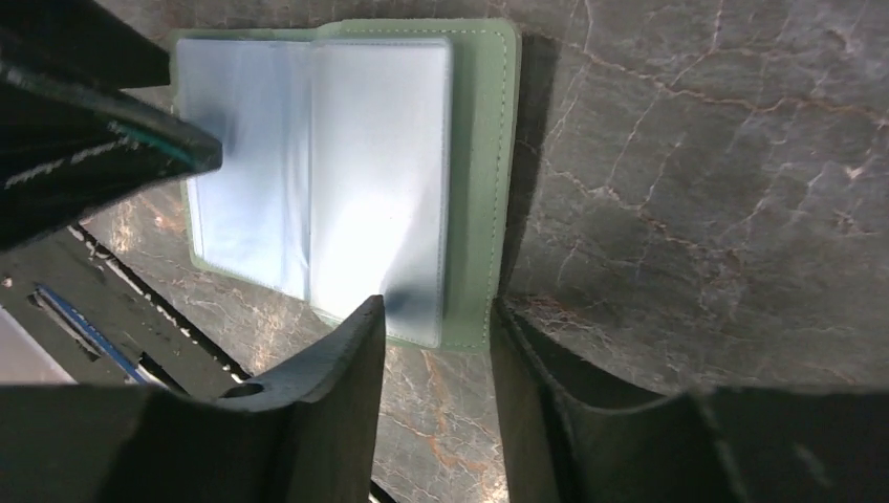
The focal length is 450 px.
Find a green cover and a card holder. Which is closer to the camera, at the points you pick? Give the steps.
Green cover: pixel (485, 41), depth: about 12.6 cm
Card holder: pixel (319, 210), depth: about 16.0 cm
Compare the depths: 12.6 < 16.0
Closer: green cover
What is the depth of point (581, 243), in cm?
13.6
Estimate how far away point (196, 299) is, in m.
0.230
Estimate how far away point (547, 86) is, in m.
0.128
